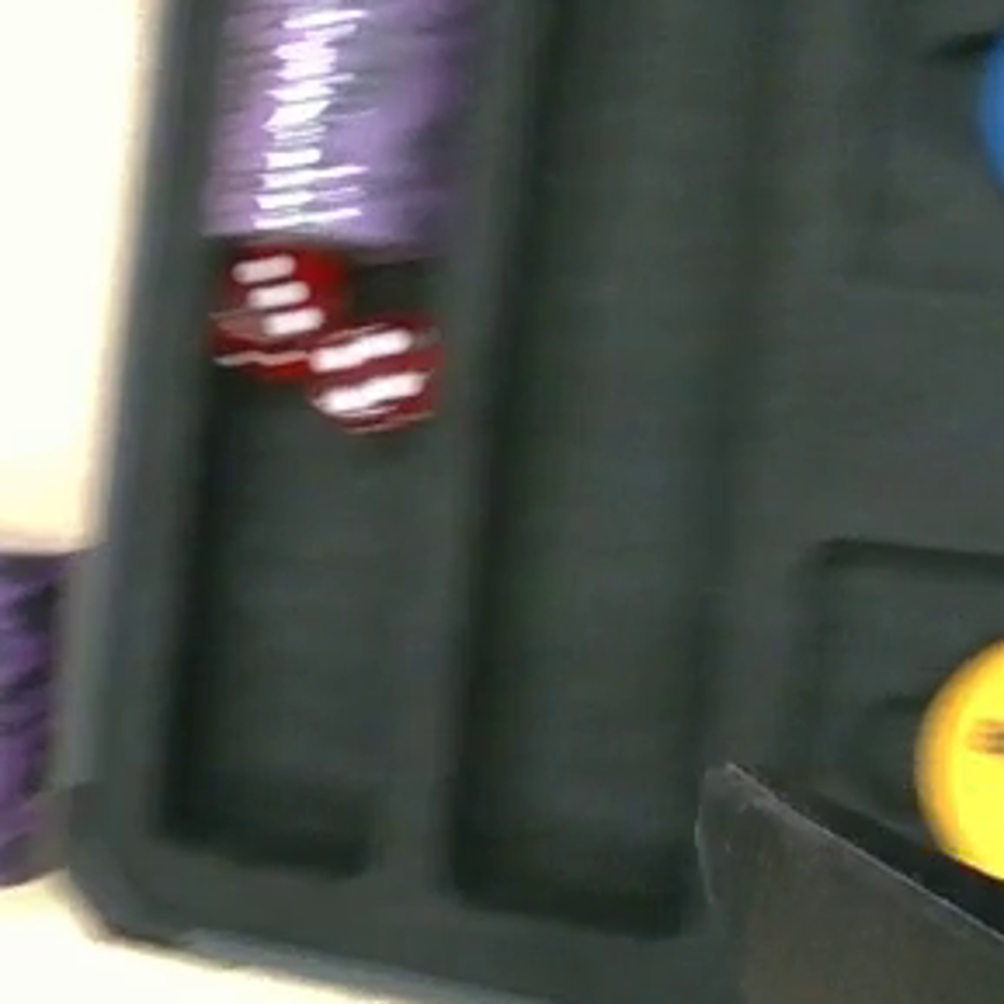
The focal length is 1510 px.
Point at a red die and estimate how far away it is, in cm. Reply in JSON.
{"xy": [369, 366], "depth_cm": 25.9}
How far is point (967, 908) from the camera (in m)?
0.097
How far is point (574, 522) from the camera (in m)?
0.266
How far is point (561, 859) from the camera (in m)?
0.263
